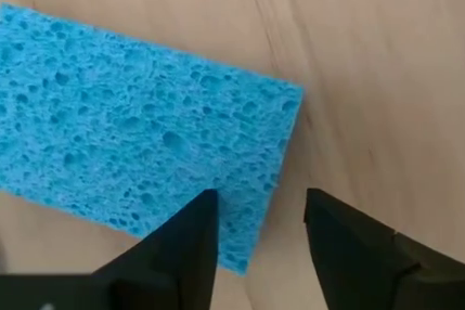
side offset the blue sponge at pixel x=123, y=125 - Left 45 mm
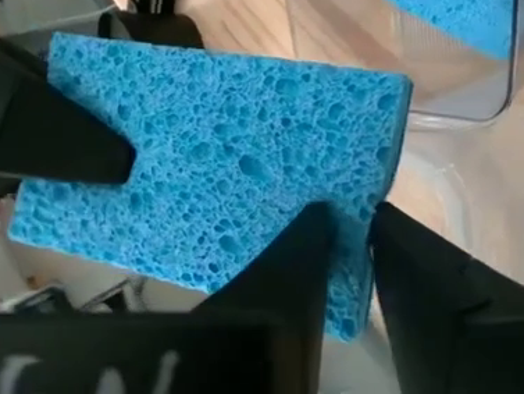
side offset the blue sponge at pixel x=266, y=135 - Left 22 mm
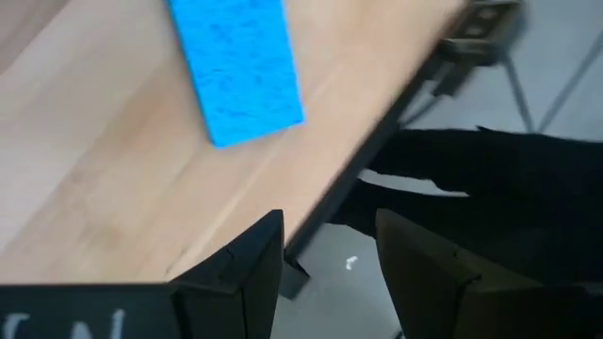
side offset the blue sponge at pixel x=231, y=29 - Left 52 mm
